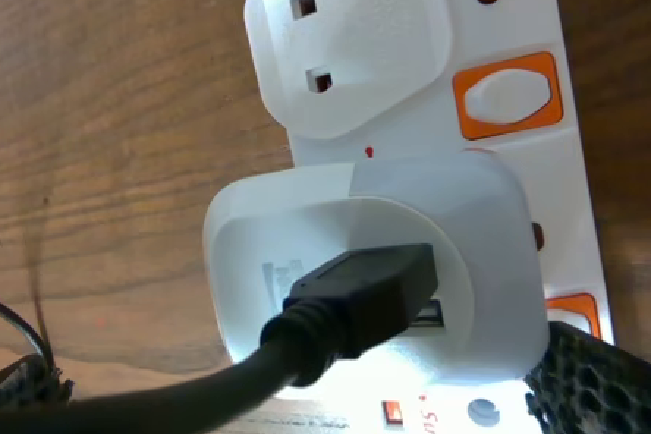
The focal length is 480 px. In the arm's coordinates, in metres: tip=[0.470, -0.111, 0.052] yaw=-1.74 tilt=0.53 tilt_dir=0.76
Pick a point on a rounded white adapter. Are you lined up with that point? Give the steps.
Rounded white adapter: pixel (497, 266)
Where the gripper would land: (359, 293)
Offset right in the picture ≈ 0.038 m
Offset up in the picture ≈ 0.026 m
Picture right, in the arm's axes = (cos(yaw), sin(yaw)) = (cos(-1.74), sin(-1.74)) = (-0.168, -0.986)
Picture up, in the arm's axes = (-sin(yaw), cos(yaw)) = (0.986, -0.168)
Move = offset right × picture right + offset up × picture up = 0.038 × (-0.168, -0.986) + 0.026 × (0.986, -0.168) = (0.019, -0.042) m
New position = tip + move = (0.470, -0.111) + (0.019, -0.042) = (0.489, -0.153) m
Length of the move = √(0.019² + (-0.042)²) = 0.046 m
Lined up (within 0.02 m)? 0.046 ≥ 0.02, so no
